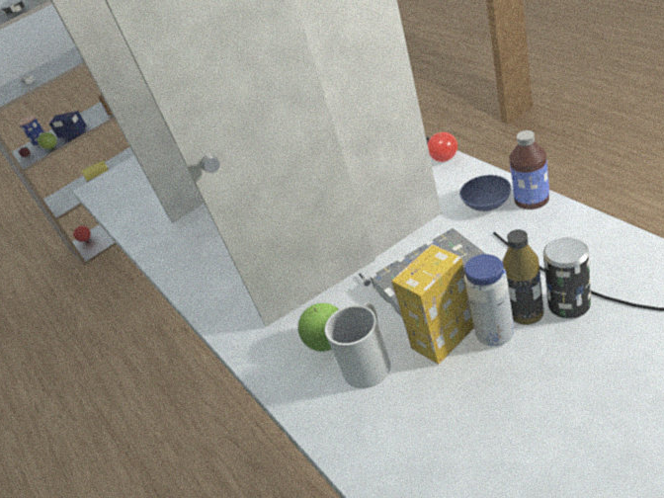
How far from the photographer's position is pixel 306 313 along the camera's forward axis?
1135 millimetres

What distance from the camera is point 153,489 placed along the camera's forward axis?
2.127m

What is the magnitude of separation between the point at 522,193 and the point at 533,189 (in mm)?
23

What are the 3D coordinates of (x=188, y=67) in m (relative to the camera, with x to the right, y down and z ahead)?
(-0.199, -0.251, 0.948)

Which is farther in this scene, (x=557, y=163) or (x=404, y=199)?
(x=557, y=163)

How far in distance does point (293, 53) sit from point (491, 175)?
52.1 centimetres

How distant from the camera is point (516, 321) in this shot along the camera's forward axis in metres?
1.095

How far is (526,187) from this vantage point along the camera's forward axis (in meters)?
1.259

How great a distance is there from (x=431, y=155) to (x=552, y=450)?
731 mm

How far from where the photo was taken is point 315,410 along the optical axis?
1.075 meters

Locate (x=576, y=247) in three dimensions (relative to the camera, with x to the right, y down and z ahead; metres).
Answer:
(0.367, -0.002, 1.016)

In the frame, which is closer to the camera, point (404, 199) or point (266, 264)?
point (266, 264)

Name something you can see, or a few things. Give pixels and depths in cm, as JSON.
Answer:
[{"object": "bottle", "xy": [523, 279], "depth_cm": 102.2}, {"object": "box", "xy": [434, 302], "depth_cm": 100.7}, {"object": "mug", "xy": [364, 354], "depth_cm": 103.0}]

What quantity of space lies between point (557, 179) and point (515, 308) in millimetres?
1797

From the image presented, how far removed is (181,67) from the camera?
37.15 inches

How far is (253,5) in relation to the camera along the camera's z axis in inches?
37.48

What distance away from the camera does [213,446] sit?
2.189 meters

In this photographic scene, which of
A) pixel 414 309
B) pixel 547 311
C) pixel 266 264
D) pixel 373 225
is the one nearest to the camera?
pixel 414 309
